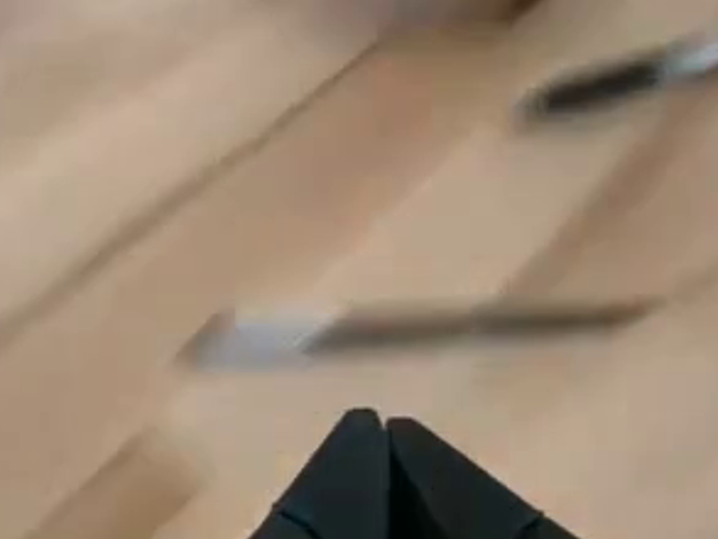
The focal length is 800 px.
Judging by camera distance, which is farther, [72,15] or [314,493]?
[72,15]

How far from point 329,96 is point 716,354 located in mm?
147

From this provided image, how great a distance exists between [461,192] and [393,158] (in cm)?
2.5

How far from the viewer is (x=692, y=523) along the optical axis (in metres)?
0.20

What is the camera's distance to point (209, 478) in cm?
18.2

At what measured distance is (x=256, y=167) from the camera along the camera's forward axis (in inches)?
9.60

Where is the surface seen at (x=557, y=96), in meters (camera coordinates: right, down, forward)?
(0.071, -0.062, 0.294)

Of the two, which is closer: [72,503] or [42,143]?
[72,503]

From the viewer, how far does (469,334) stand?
0.23 meters

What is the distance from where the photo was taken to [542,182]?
269 mm

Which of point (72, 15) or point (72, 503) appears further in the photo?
point (72, 15)

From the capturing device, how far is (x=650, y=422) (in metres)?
0.22

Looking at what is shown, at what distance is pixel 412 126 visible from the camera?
0.27 m

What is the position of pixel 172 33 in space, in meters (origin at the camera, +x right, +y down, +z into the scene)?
(-0.064, -0.080, 0.271)

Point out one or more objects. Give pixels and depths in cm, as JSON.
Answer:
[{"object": "brush", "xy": [437, 324], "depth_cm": 22.4}]

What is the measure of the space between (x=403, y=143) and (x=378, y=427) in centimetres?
17.6

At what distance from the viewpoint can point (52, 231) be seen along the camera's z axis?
0.699 ft

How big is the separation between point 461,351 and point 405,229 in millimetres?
44
